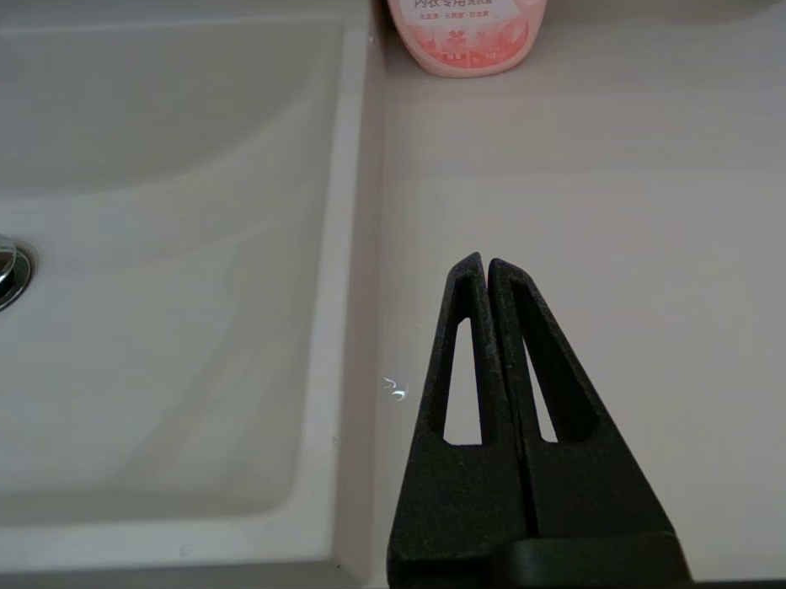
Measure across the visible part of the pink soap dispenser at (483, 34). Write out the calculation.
Actual size ~ 9.5 cm
Opposite edges: (399, 34), (537, 34)
Size in the image = 537 - 399 = 138 px
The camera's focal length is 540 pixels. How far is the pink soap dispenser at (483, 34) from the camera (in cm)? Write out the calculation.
Depth = focal length * actual size / size in the image = 540 * 9.5 / 138 = 37.2 cm
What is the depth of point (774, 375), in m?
0.274
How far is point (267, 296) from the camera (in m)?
0.336
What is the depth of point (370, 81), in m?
0.339
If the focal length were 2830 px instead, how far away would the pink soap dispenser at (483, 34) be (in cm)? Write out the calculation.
Depth = focal length * actual size / size in the image = 2830 * 9.5 / 138 = 194.8 cm
